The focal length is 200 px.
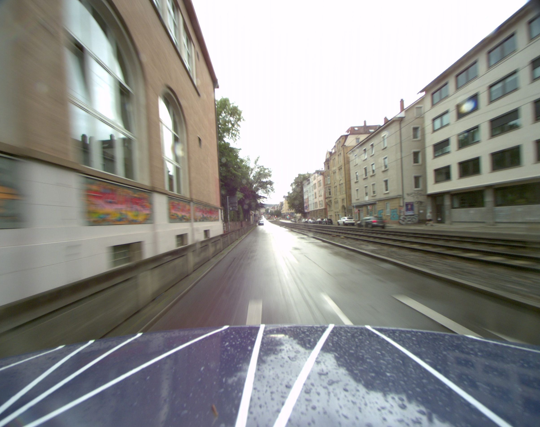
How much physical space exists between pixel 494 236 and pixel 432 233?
2.83 meters

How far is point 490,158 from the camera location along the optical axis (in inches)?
767

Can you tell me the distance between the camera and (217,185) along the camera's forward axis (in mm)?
19369

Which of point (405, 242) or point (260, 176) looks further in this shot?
point (260, 176)

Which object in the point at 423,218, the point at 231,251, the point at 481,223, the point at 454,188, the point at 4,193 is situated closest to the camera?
the point at 4,193

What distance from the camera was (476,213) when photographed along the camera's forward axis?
67.8 ft

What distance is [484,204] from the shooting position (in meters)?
20.1

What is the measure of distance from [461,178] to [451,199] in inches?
95.1

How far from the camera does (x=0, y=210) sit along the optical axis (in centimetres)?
313

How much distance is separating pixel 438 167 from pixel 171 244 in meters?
29.7

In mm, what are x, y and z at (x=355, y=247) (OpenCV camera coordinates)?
(3965, 1613, 9678)

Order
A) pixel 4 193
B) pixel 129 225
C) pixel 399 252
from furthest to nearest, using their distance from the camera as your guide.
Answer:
pixel 399 252 > pixel 129 225 > pixel 4 193

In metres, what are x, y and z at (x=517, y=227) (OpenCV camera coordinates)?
(18.15, 1.08, 15.72)

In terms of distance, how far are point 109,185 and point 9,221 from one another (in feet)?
7.95

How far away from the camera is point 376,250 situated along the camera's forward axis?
8.63 meters

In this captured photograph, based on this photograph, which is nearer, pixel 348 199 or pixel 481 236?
pixel 481 236

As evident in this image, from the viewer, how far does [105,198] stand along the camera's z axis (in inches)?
212

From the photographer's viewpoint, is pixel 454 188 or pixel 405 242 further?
pixel 454 188

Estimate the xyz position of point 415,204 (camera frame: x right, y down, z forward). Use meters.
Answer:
(19.85, -1.11, 28.95)

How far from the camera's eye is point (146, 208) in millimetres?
7259

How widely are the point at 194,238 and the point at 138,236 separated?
4.97 metres

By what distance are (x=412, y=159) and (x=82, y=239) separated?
3508 centimetres

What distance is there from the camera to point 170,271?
434cm
